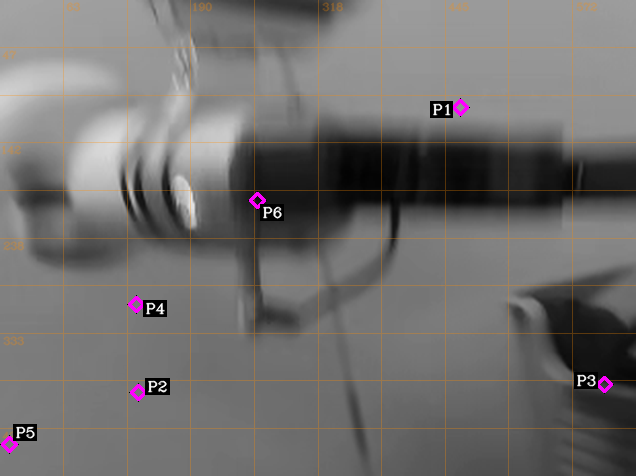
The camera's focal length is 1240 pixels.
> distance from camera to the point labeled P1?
I'd say 708 mm.
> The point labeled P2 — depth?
Close to 705 mm.
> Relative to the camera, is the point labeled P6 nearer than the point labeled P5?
yes
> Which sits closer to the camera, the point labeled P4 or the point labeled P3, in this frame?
That's the point labeled P3.
